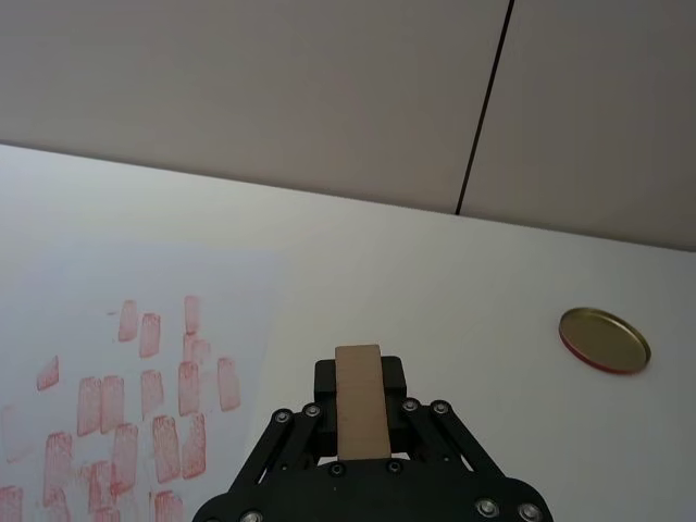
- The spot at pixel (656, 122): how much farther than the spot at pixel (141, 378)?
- approximately 11.0 centimeters
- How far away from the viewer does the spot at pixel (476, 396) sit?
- approximately 29.4 centimeters
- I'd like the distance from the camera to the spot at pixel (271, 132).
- approximately 45.5 centimeters
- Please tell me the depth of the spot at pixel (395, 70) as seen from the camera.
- approximately 39.8 centimeters
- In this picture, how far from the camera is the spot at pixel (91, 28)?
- approximately 41.4 centimeters
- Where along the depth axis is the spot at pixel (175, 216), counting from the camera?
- approximately 43.1 centimeters
